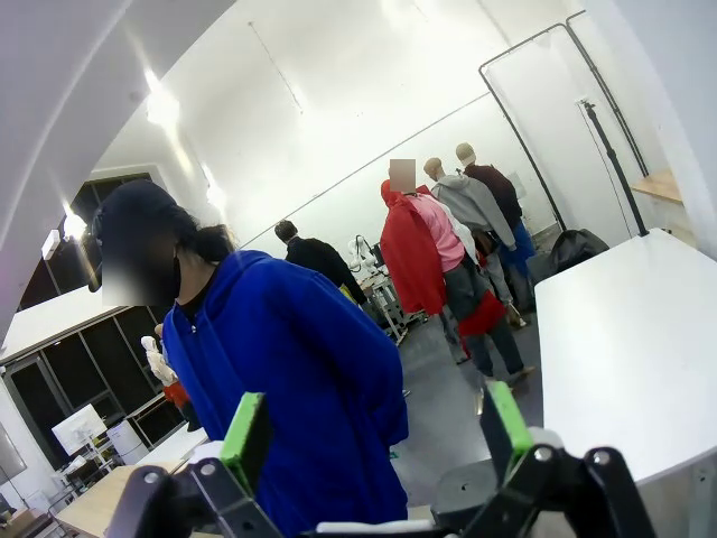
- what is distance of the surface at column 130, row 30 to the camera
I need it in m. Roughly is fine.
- 1.33 m
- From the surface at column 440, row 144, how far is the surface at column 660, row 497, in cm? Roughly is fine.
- 608 cm
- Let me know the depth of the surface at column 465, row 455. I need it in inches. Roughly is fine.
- 83 in
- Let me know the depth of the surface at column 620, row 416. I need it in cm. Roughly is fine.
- 60 cm
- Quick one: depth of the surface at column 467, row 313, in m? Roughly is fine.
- 2.35 m
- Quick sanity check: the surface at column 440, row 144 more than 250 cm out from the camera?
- Yes
